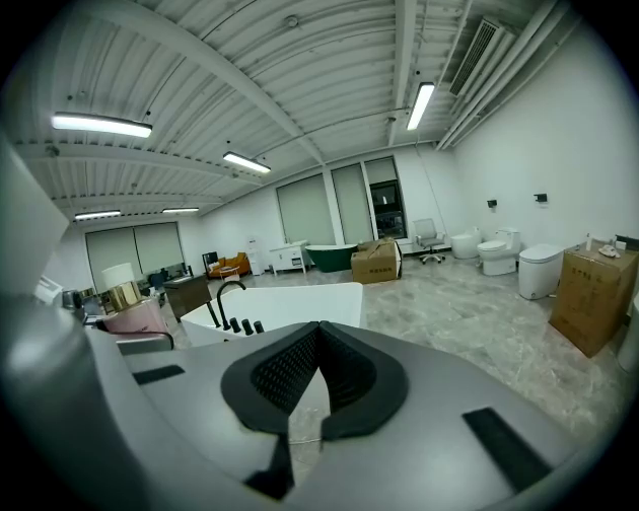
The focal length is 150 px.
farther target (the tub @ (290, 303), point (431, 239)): point (431, 239)
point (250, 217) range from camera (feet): 15.8
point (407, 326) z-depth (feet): 4.3
